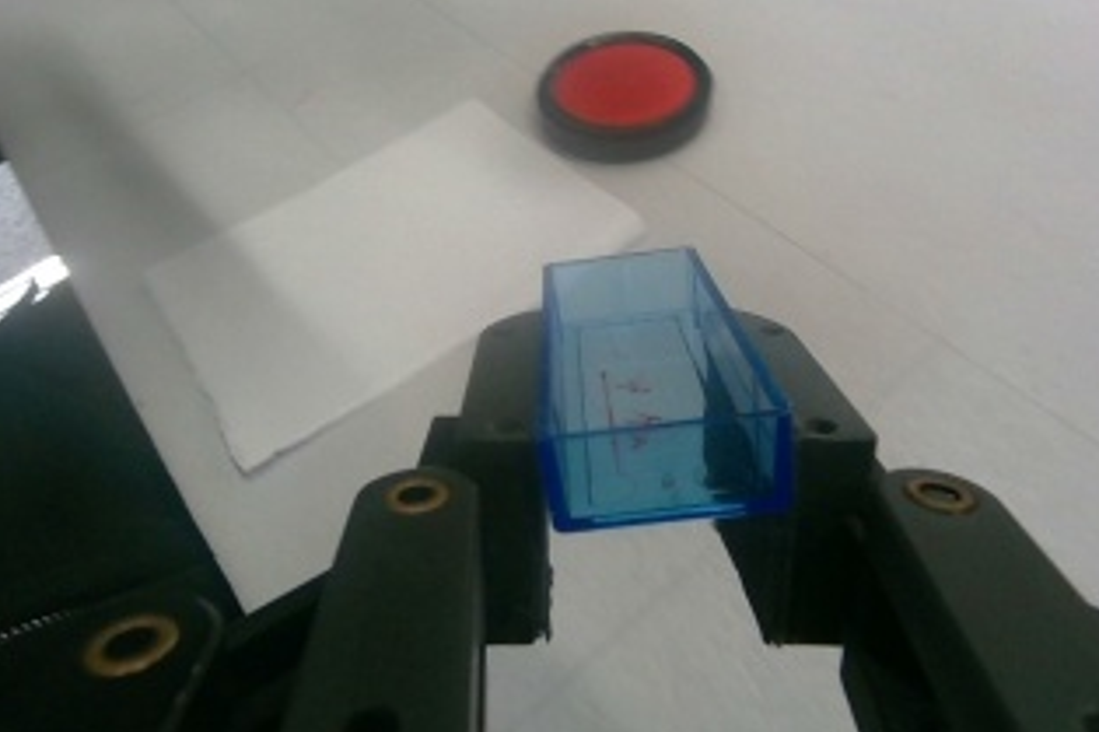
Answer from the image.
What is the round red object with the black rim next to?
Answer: It is next to a white sheet that looks like paper.
Compute the real length of the sheet at <390, 274>.
Answer: 14.7 cm.
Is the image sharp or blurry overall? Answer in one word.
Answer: Blurry
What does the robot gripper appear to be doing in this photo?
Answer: It is holding a small, open, transparent blue box between its jaws.
